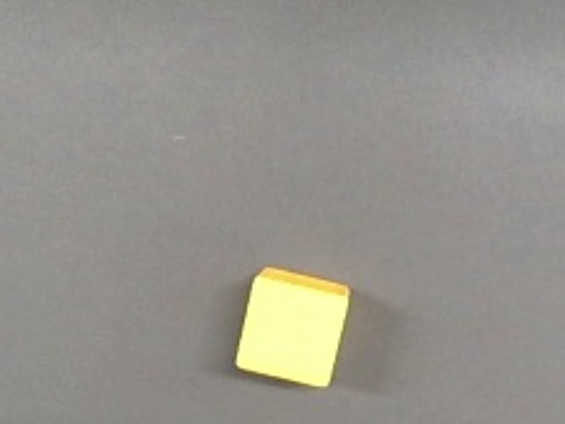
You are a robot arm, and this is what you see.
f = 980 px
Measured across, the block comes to 50 millimeters.
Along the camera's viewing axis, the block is 508 millimeters out.
